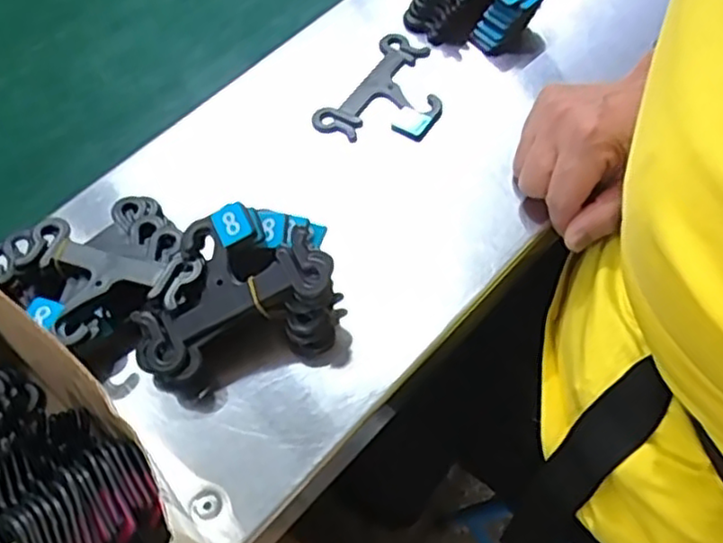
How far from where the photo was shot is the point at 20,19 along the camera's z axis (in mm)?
592

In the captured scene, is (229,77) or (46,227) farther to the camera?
(229,77)

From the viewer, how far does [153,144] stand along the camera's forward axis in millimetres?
479

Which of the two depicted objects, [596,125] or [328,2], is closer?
[596,125]

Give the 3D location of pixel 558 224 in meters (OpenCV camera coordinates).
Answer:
(0.115, -0.028, 0.409)

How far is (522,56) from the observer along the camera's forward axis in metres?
0.50

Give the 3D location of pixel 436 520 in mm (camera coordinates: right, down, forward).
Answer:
(107, 357, 1002)

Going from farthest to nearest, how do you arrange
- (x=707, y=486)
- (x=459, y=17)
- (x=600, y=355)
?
(x=459, y=17) > (x=600, y=355) > (x=707, y=486)

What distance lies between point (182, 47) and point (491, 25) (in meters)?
0.24

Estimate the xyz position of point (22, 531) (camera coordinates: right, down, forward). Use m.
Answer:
(-0.132, 0.101, 0.272)

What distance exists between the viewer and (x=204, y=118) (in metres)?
0.50

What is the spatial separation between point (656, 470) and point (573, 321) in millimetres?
96

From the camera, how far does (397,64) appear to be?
498 mm

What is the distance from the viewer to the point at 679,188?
0.769 ft

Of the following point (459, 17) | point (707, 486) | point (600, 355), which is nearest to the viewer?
point (707, 486)

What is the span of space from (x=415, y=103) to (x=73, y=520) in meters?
0.34

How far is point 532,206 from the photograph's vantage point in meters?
0.43

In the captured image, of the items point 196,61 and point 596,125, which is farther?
point 196,61

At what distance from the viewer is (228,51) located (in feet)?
1.78

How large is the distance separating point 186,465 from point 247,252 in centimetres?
11.7

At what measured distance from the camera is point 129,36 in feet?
1.86

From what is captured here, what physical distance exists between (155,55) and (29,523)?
1.275 ft

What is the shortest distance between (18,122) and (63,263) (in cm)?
18.6
